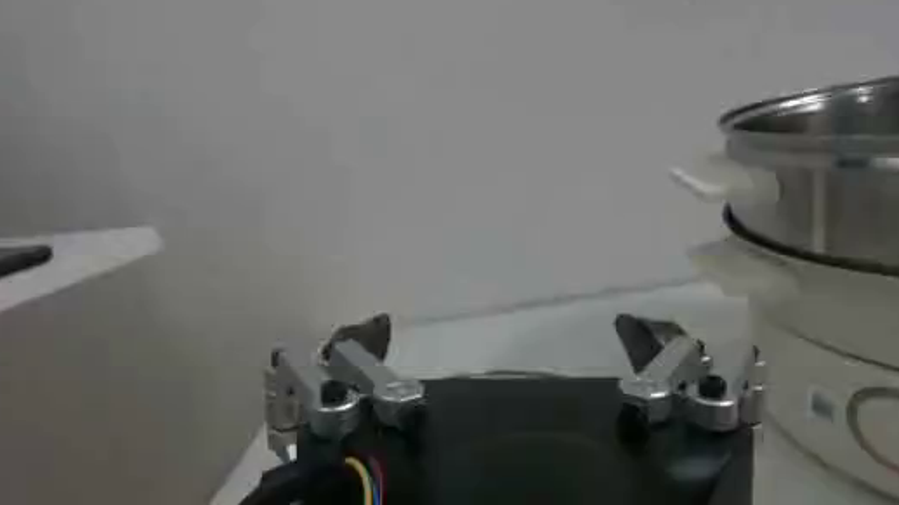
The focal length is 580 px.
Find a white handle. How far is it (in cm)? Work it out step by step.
Location: (715, 177)
Edge pixels: (672, 176), (776, 182)
Span in pixels = √((776 - 672)² + (182 - 176)²) = 104 px
Actual span ≈ 6.5 cm
Depth = focal length · actual span / span in pixels = 580 · 6.5 / 104 = 36.2 cm
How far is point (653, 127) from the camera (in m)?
0.675
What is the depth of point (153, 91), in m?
0.706
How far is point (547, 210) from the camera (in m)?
0.707
